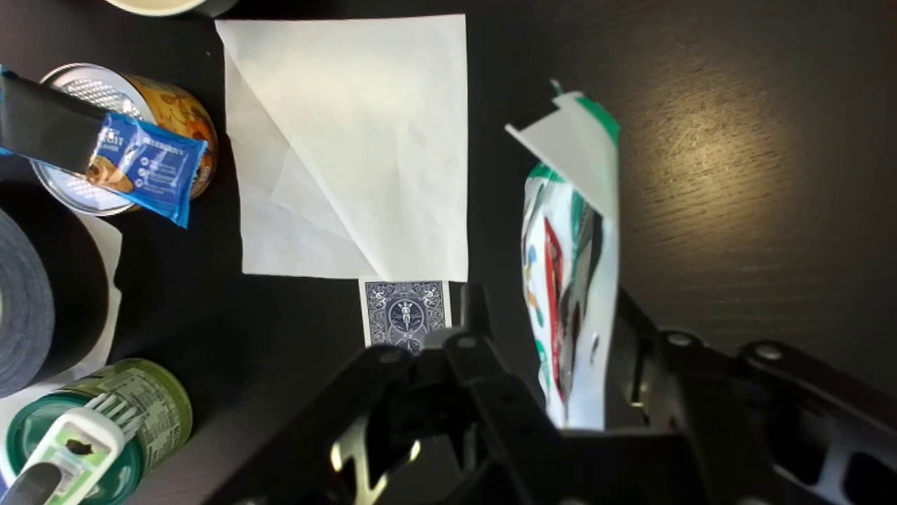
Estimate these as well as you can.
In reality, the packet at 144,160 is 59 mm wide.
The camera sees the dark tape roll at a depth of 345 mm.
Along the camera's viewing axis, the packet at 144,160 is 284 mm out.
